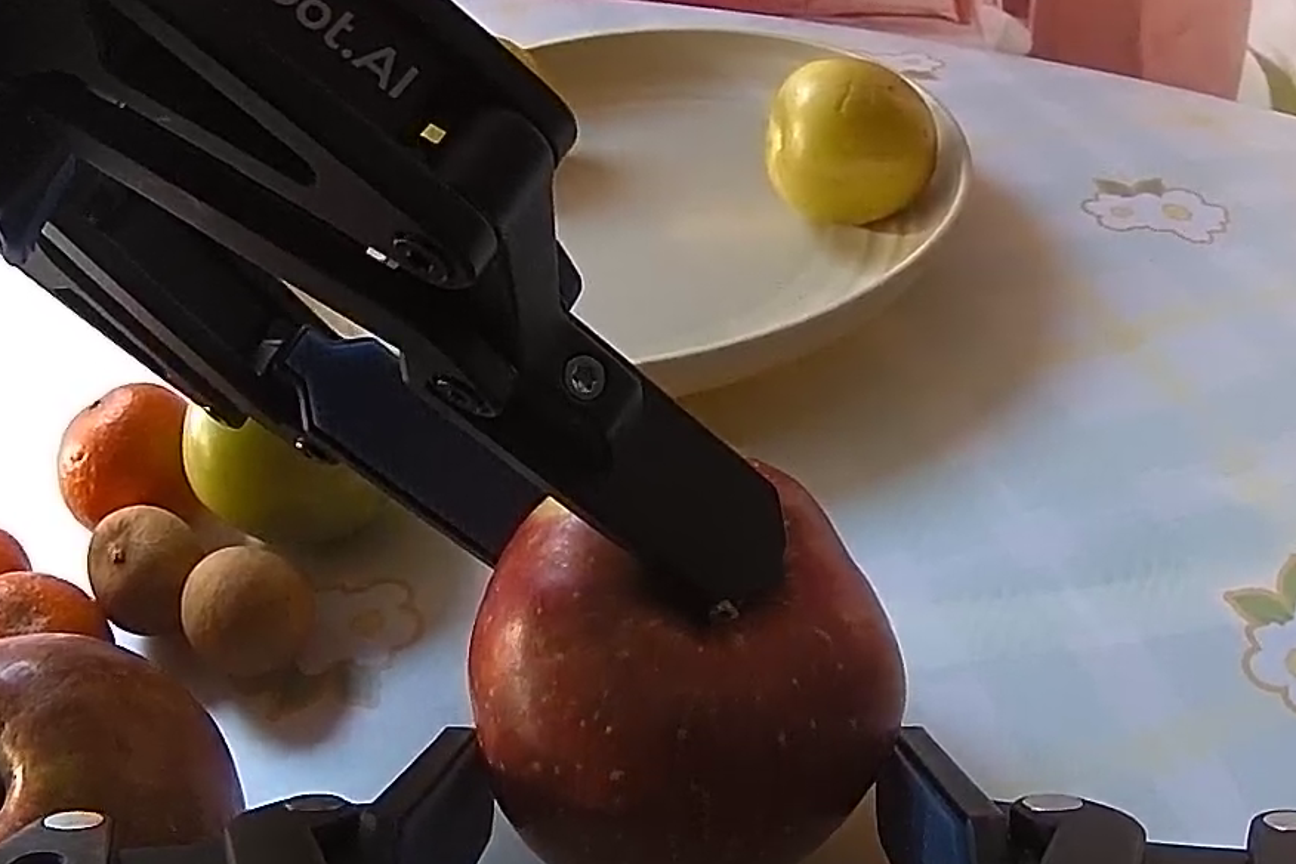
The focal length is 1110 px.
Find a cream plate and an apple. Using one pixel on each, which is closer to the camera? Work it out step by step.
Cream plate: pixel (706, 275), depth ≈ 29.1 cm
Apple: pixel (665, 756), depth ≈ 12.0 cm
Depths: 12.0 < 29.1
Closer: apple
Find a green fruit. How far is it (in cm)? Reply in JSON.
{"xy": [278, 496], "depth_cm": 21.6}
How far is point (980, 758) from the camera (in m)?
0.18
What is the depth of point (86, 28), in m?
0.08
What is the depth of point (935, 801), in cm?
11.1
